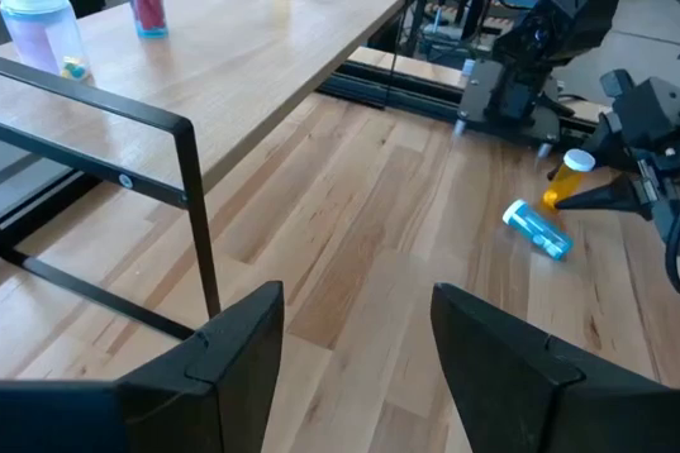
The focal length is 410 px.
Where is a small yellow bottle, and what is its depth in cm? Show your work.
Position in the image: (580, 162)
Edges: (546, 204), (586, 152)
Size in pixels = sqrt((586 - 546)^2 + (204 - 152)^2) = 66 px
Physical size: about 6.2 cm
Depth = focal length * physical size / size in pixels = 410 * 6.2 / 66 = 38.5 cm
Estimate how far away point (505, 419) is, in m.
0.07
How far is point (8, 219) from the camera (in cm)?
32.7
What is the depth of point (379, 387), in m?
0.28
